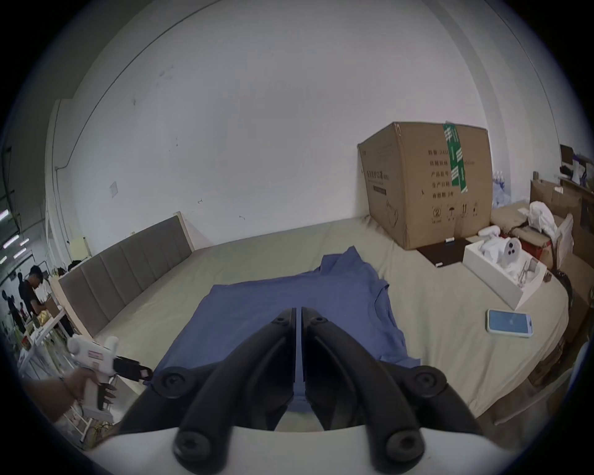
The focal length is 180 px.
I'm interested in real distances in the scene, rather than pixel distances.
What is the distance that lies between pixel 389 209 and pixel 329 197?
0.509 metres

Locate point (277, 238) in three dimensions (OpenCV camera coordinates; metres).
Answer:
(-0.128, 0.007, 1.137)

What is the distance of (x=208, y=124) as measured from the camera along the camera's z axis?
41.69 inches

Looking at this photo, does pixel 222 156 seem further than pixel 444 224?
Yes

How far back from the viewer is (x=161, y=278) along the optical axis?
971 millimetres

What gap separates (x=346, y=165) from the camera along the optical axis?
1.098m

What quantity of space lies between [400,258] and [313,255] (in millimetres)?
377

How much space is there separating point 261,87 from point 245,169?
0.641 m

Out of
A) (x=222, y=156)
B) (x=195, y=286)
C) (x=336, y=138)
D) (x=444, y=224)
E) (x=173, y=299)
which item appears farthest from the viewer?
(x=222, y=156)

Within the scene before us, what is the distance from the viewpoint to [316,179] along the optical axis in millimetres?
1154

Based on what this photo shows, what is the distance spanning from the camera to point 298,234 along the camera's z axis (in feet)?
3.680

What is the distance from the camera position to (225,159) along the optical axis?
115.6 centimetres

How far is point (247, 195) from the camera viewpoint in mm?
1242

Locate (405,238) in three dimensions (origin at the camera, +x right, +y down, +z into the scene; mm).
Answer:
(436, 4, 622)

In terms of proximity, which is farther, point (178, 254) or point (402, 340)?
point (178, 254)

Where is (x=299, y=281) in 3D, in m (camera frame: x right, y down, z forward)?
(0.010, 0.154, 0.602)

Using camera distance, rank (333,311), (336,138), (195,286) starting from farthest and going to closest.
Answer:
1. (336,138)
2. (195,286)
3. (333,311)

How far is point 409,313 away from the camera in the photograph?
352 millimetres

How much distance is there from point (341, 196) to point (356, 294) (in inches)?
33.59

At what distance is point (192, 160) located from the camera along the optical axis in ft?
3.849

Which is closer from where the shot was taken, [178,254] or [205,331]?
[205,331]

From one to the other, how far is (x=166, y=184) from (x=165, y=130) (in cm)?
51.0

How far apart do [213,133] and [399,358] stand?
156.2cm
